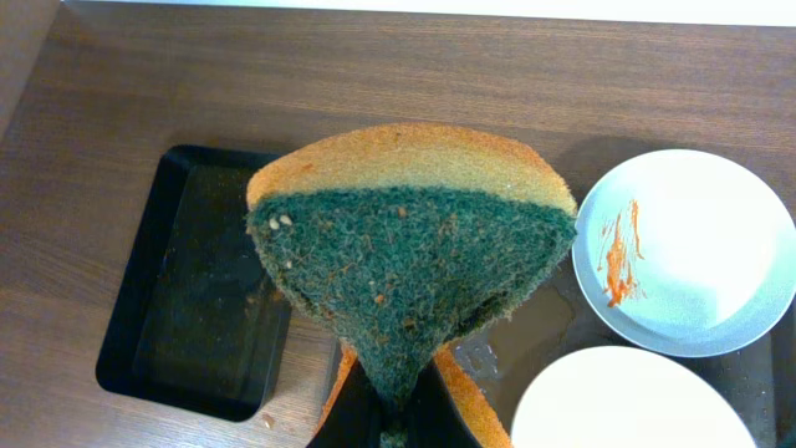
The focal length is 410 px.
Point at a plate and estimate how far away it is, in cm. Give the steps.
Location: (684, 249)
Edge pixels: (684, 149), (684, 356)
Size in pixels = 356 - 149 = 207 px
Actual size ~ 18.8 cm
Depth = focal length * actual size / size in pixels = 410 * 18.8 / 207 = 37.2 cm
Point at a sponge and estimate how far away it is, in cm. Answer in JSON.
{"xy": [413, 215], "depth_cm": 6.4}
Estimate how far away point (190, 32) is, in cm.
55.6
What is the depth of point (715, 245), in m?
0.38
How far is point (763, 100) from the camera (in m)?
0.42
